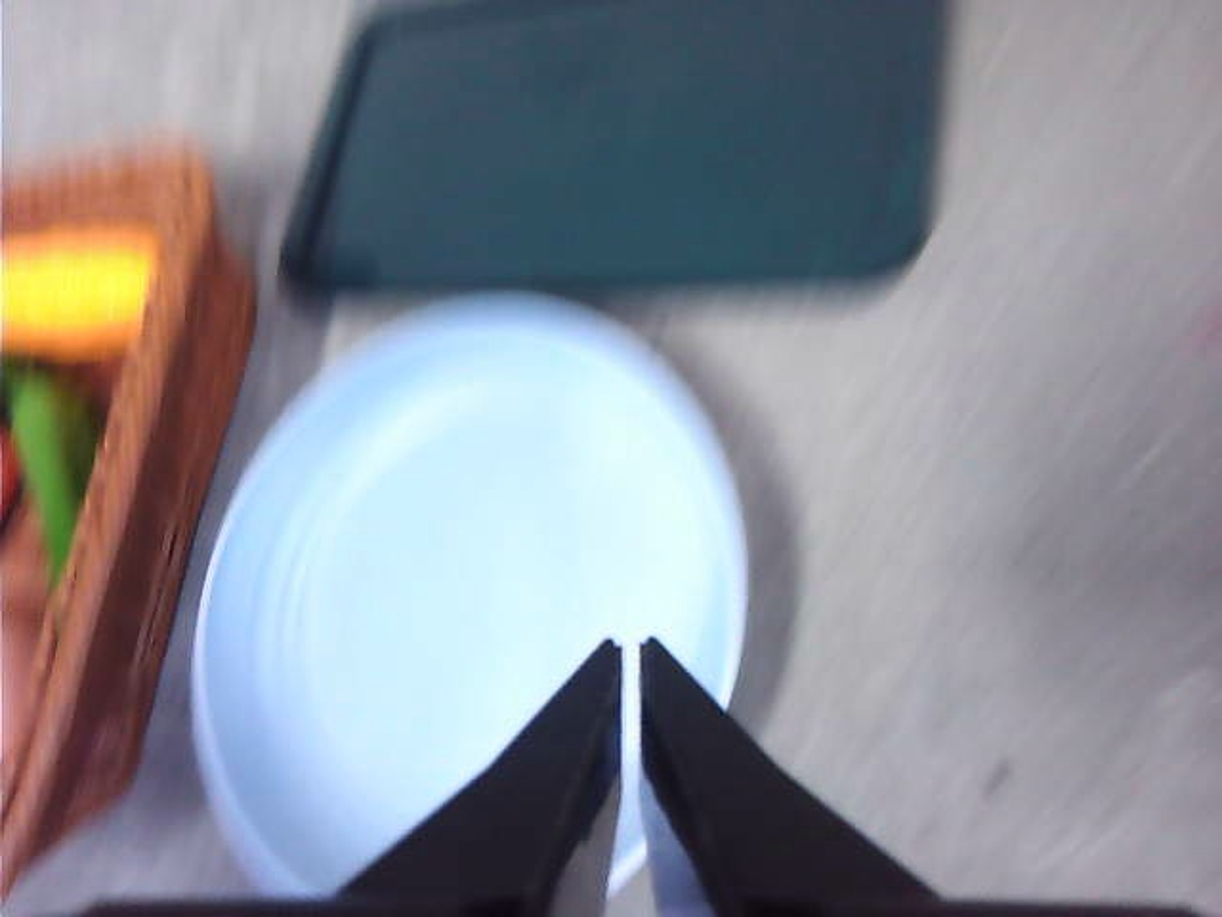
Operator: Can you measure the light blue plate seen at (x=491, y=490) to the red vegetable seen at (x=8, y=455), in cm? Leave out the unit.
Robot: 24.1
